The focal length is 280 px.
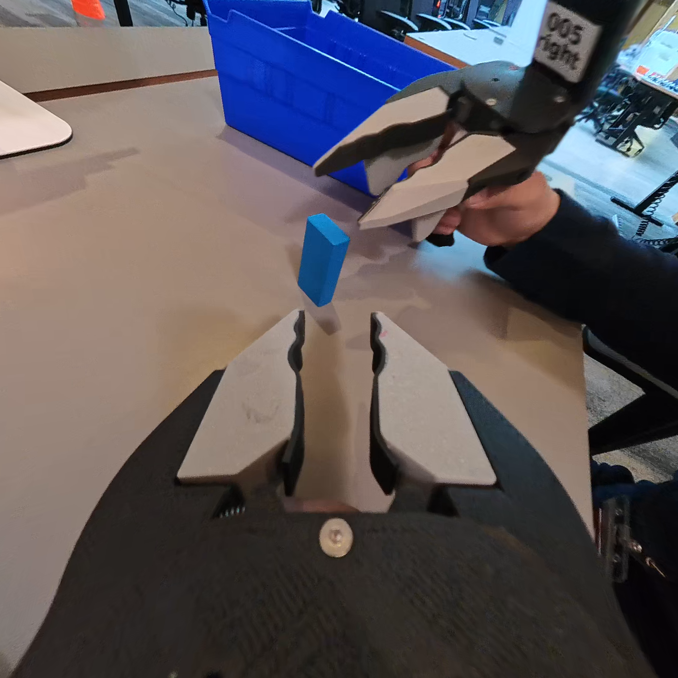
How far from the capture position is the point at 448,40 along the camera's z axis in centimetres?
148.3

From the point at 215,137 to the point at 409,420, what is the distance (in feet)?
1.29

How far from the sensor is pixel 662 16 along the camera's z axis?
441.1 centimetres

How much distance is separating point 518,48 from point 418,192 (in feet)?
10.97

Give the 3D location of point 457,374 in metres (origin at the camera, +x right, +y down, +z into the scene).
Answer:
(0.038, 0.011, 0.093)

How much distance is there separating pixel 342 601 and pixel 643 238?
12.911ft

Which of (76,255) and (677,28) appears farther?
(677,28)

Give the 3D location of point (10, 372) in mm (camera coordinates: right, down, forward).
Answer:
(-171, 17, 148)

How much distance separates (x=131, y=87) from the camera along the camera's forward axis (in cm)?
34.3

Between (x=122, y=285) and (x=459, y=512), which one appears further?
(x=122, y=285)

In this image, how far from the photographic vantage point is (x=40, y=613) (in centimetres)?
10.7

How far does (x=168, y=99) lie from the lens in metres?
0.35

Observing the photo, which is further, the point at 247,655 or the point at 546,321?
the point at 546,321

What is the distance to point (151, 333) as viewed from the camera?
0.18 meters

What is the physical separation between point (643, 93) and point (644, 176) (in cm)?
118.8

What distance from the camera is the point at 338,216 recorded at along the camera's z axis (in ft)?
0.99

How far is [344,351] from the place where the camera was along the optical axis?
208mm
